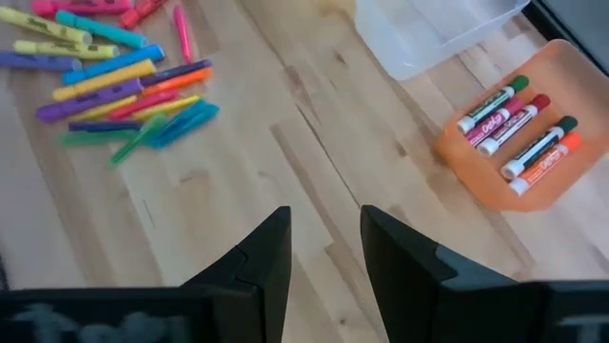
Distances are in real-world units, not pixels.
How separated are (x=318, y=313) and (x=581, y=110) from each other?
39.9 cm

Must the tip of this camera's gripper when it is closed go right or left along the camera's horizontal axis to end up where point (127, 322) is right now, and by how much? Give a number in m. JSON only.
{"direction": "left", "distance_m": 0.031}

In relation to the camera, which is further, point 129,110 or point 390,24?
point 390,24

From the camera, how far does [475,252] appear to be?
0.35 metres

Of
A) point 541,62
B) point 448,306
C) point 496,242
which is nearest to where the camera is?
point 448,306

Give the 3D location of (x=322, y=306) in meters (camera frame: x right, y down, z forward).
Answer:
(0.021, 0.143, 0.324)

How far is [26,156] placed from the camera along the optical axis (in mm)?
355

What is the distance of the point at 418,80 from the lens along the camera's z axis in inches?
15.97

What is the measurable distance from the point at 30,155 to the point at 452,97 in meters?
0.52

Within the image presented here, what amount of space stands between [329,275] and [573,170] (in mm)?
299

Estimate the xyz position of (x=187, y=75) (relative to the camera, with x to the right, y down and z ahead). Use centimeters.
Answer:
(-14.2, -11.6, 38.5)

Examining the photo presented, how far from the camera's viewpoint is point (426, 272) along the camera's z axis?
0.07m

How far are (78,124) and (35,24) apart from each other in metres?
0.15

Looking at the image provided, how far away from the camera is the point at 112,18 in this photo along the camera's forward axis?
0.41 metres

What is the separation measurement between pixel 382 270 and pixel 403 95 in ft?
1.14

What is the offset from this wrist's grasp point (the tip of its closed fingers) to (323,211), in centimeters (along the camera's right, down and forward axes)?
(1.3, 2.8, 24.4)

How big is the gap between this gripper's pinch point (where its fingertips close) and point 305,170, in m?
0.26

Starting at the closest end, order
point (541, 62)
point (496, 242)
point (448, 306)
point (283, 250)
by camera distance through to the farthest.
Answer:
point (448, 306) < point (283, 250) < point (496, 242) < point (541, 62)

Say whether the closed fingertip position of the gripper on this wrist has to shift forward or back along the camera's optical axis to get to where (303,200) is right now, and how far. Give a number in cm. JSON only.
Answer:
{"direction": "forward", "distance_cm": 24.6}

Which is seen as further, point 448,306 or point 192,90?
point 192,90

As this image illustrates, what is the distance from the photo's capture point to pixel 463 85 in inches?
15.99

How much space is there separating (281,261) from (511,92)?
424 millimetres

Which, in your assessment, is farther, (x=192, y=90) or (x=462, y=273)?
(x=192, y=90)

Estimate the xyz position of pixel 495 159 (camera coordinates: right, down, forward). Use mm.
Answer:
(232, -12, 372)

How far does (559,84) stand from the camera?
385 millimetres

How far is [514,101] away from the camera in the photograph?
0.39m

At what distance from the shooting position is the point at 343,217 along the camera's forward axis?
13.84 inches
